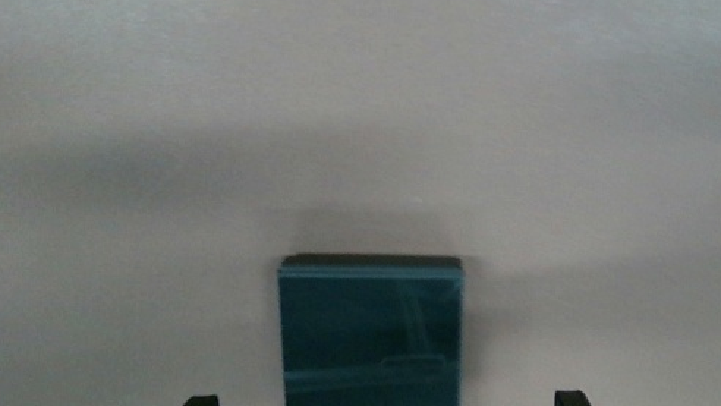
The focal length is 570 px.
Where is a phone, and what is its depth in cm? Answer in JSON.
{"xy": [372, 355], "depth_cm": 21.7}
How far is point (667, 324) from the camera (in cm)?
23.0
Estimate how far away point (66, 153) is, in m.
0.220
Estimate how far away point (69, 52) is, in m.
0.211
